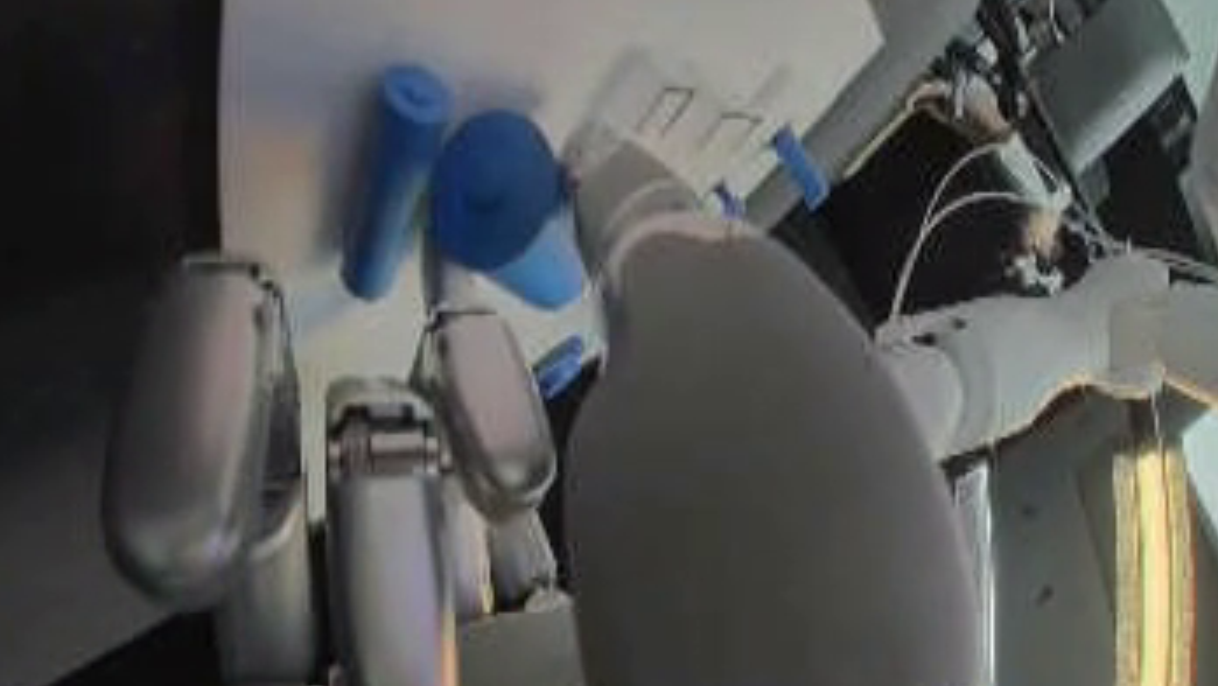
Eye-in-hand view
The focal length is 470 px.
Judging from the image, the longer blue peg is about two inches long.
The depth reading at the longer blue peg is three inches.
